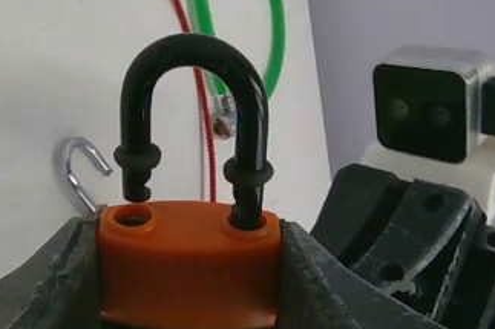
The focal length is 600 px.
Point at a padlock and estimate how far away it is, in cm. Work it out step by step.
Position in the image: (187, 265)
Edge pixels: (104, 210), (262, 210)
Size in the image = 262 - 104 = 158 px
Physical size ~ 3.6 cm
Distance from the camera = focal length * physical size / size in the image = 600 * 3.6 / 158 = 13.7 cm
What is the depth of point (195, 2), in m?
0.51
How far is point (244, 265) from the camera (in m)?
0.13
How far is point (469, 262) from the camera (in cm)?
21.9
